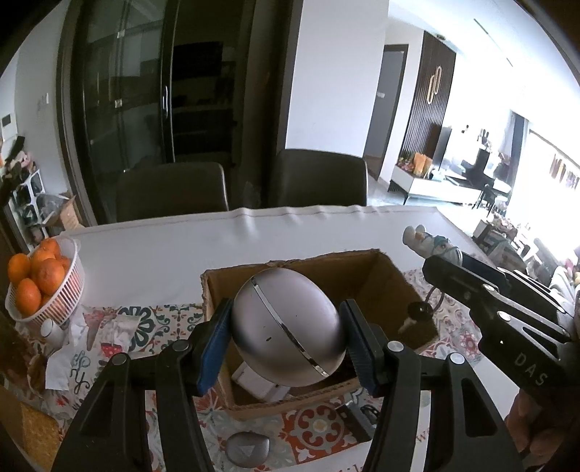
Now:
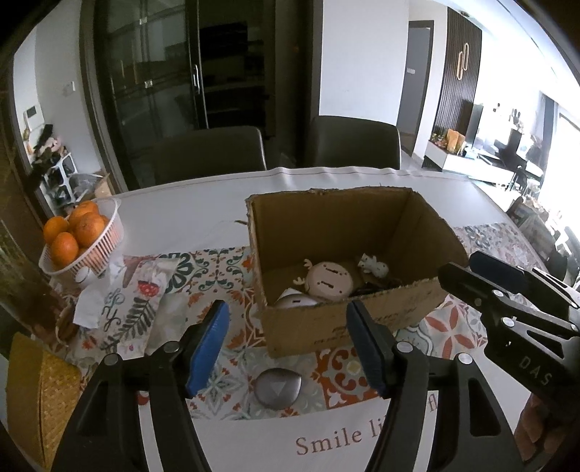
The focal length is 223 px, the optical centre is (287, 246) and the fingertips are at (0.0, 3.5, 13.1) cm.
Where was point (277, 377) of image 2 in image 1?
[245, 440]
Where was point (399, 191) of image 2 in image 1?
[366, 254]
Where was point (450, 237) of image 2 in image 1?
[416, 303]
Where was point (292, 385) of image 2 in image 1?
[261, 447]
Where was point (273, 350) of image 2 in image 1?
[238, 416]
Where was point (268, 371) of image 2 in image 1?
[236, 435]
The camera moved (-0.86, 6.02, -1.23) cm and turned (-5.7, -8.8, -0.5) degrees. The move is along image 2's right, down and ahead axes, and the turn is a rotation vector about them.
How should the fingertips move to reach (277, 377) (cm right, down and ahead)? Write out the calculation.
In image 1: (245, 440)
Lens distortion: too large to triangulate
Estimated depth ≈ 22.6 cm
Right of the camera ≈ -1.2 cm
Down from the camera ≈ 15.0 cm
From the fingertips = (right, down, depth) - fingertips = (-1.2, 15.0, 22.6) - (0.0, 3.5, 13.1) = (-1.2, 11.5, 9.5) cm
Would the fingertips close on that exact spot? no
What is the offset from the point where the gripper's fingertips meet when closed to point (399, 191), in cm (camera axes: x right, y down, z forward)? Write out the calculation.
In image 1: (366, 254)
Lens distortion: too large to triangulate
Estimated depth ≈ 27.4 cm
Right of the camera ≈ 15.5 cm
Down from the camera ≈ -7.6 cm
From the fingertips = (right, down, depth) - fingertips = (15.5, -7.6, 27.4) - (0.0, 3.5, 13.1) = (15.5, -11.1, 14.3) cm
Would the fingertips close on that exact spot? no
